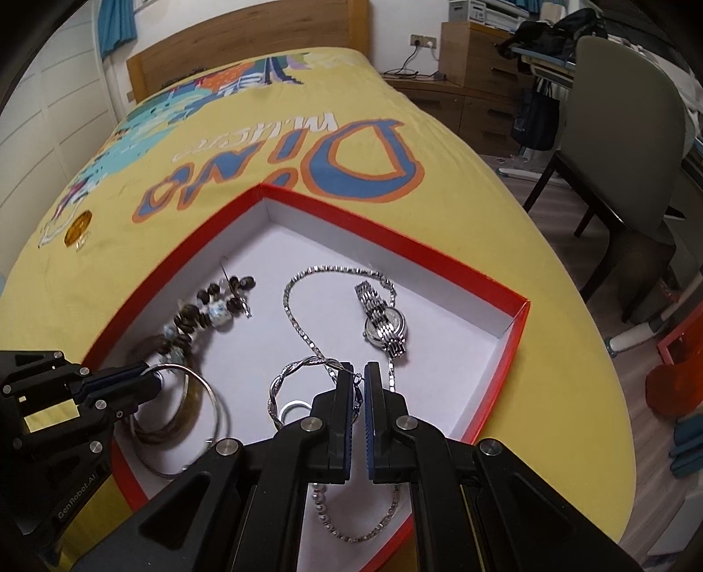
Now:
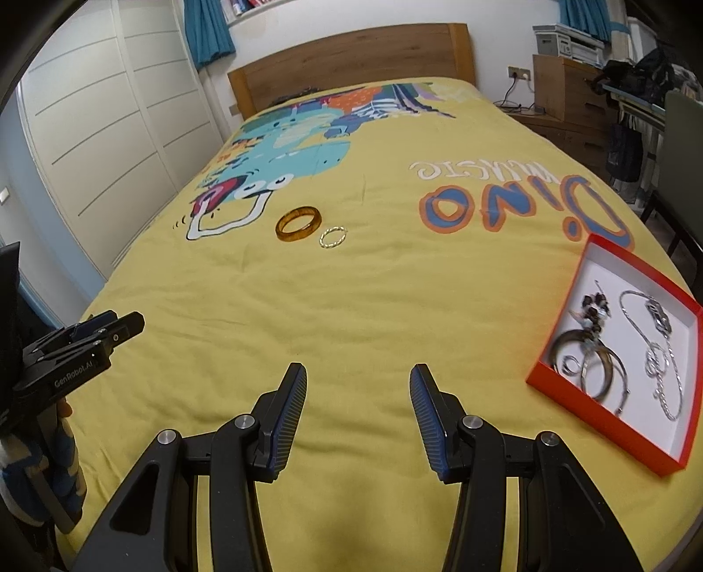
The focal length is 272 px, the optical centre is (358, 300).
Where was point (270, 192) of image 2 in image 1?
[86, 196]
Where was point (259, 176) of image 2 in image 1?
[96, 175]
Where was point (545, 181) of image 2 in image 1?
[314, 130]
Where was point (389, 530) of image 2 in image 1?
out of view
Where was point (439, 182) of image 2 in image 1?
[180, 162]
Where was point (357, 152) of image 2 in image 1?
[166, 139]
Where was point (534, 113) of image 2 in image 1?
[433, 79]
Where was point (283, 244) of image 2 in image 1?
[65, 249]
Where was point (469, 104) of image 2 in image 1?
[336, 70]
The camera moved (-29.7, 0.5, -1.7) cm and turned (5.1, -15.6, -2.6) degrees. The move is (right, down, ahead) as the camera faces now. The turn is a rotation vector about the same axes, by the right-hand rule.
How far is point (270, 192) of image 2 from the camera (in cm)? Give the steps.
Match in image 1: (86, 196)
Lens distortion: too large to triangulate
Estimated depth: about 51.6 cm
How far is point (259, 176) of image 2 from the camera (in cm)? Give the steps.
Match in image 1: (96, 175)
Lens distortion: too large to triangulate
Estimated depth: about 63.2 cm
